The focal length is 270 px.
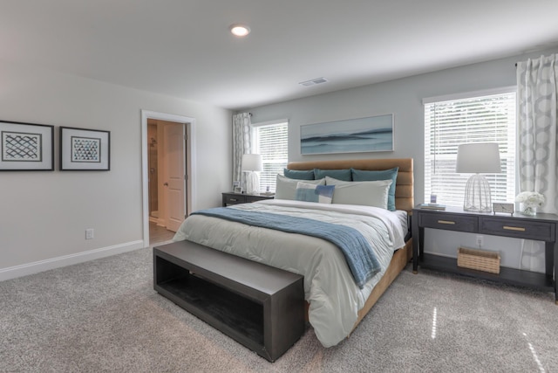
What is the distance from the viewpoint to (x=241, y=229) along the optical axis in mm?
2428

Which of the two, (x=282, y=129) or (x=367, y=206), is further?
(x=282, y=129)

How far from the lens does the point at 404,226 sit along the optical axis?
322cm

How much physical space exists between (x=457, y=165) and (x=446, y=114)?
81cm

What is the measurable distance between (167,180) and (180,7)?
3.96 metres

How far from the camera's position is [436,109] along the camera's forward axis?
3455 millimetres

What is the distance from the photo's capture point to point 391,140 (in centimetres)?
378

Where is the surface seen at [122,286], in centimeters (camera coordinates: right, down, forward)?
(-161, 103, 281)

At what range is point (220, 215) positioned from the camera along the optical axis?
9.10 ft

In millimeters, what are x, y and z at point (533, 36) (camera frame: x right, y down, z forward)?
(2393, -1412, 2570)

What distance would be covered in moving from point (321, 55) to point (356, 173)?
1564 mm

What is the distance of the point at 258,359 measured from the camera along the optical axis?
1738mm

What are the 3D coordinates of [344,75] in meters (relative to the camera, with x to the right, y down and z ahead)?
(0.86, -1.45, 3.56)

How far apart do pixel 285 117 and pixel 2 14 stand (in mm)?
3577

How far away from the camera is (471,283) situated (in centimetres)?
284

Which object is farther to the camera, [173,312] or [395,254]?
[395,254]

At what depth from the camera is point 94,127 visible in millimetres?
3668

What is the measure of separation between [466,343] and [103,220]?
4.24 metres

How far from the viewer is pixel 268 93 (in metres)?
4.34

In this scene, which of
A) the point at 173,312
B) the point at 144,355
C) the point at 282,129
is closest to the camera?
the point at 144,355

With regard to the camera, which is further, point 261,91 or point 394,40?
point 261,91

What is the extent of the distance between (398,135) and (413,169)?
1.62 feet

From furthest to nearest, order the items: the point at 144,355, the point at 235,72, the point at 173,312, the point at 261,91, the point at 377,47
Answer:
the point at 261,91 → the point at 235,72 → the point at 377,47 → the point at 173,312 → the point at 144,355
